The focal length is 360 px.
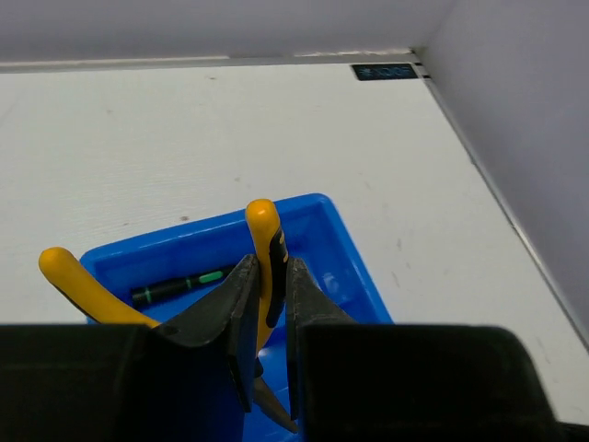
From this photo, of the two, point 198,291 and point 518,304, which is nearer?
point 198,291

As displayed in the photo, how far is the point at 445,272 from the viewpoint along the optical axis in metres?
0.401

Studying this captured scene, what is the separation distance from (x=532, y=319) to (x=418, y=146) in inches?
9.71

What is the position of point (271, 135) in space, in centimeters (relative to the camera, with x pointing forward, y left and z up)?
(43.9, 1.9, 10.8)

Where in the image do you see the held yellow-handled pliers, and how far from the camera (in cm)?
(262, 221), 13.2 cm

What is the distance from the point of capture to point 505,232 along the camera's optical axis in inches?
17.59

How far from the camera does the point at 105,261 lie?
251 mm

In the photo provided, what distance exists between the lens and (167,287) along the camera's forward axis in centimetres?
31.2

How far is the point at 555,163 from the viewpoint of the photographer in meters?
0.450

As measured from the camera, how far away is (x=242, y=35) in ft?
1.645

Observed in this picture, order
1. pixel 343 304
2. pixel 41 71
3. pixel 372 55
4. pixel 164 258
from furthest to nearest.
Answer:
pixel 372 55 > pixel 41 71 > pixel 343 304 > pixel 164 258

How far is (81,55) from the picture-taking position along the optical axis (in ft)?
1.499

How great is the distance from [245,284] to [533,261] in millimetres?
455

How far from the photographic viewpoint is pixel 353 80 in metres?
0.519

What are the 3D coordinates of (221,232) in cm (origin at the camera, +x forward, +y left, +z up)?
(28.3, 5.2, -0.6)

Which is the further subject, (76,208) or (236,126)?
(236,126)

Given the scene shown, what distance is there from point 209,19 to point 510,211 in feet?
1.551

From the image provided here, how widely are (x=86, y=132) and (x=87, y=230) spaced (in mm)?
120
